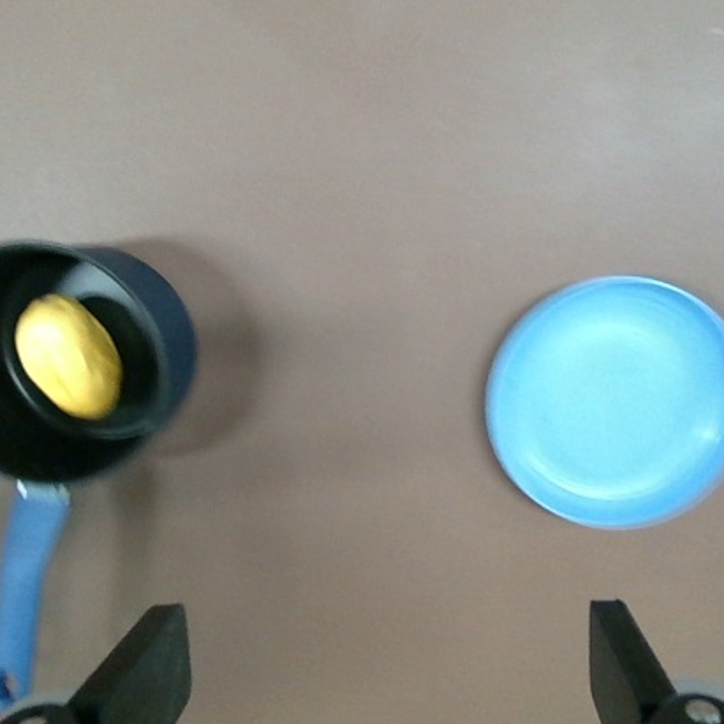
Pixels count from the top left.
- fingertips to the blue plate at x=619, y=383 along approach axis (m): 0.372
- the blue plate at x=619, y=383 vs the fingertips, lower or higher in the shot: higher
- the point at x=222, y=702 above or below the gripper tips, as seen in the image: below
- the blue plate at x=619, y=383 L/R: right
